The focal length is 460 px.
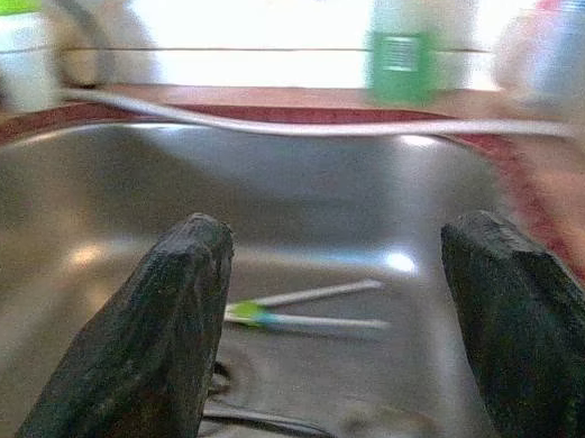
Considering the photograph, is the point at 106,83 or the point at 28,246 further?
the point at 106,83

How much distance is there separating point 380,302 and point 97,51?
372mm

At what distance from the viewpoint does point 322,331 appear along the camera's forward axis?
381 millimetres

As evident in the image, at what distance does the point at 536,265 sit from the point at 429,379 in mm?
282

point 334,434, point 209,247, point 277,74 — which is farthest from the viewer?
point 277,74

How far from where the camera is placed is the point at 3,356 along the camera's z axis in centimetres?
36.4

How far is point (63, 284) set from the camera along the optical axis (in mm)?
428

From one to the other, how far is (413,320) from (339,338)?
0.204ft

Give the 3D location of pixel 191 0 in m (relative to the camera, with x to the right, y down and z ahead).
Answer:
(-0.097, -0.210, 0.429)

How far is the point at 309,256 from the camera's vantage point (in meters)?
0.43

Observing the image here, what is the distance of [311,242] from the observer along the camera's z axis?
425 mm

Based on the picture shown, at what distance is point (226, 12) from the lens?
429 millimetres

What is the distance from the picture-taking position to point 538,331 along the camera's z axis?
0.07m

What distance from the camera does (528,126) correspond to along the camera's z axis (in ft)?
1.04

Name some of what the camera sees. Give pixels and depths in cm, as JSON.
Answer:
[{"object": "metal spoon", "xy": [374, 435], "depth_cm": 29.8}]

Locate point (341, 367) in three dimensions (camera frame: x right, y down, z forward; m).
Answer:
(0.038, 0.114, 0.352)

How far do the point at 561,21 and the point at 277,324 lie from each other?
12.36 inches

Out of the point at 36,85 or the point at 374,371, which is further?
the point at 36,85
